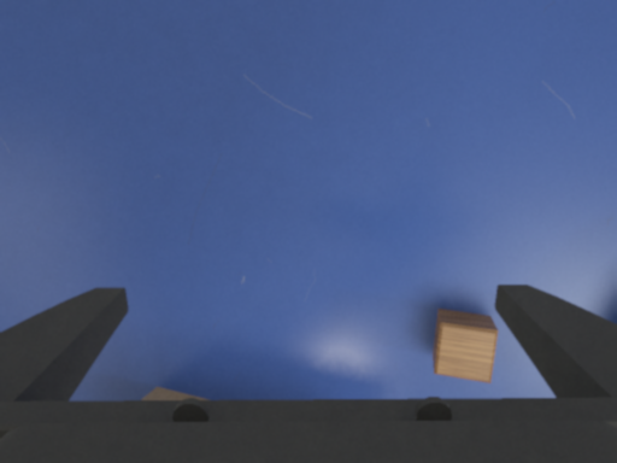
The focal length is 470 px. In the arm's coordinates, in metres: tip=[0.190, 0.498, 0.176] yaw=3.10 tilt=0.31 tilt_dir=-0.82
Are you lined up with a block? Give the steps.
Block: pixel (464, 345)
Spot straight below the gripper: (366, 233)
Error right in the image ~ 0.049 m
Error up in the image ~ -0.049 m
Image right, in the arm's axes = (cos(yaw), sin(yaw)) = (cos(3.10), sin(3.10)) = (-0.999, 0.042)
Image up, in the arm's axes = (-sin(yaw), cos(yaw)) = (-0.042, -0.999)
Move = error right * image right + error up * image up = 0.049 * (-0.999, 0.042) + (-0.049) * (-0.042, -0.999) = (-0.047, 0.051) m
Target = tip + move = (0.190, 0.498) + (-0.047, 0.051) = (0.143, 0.549) m
Distance to move = sqrt((-0.047)**2 + 0.051**2) = 0.069 m
Lined up (within 0.02 m)? 0.069 >= 0.02, so no
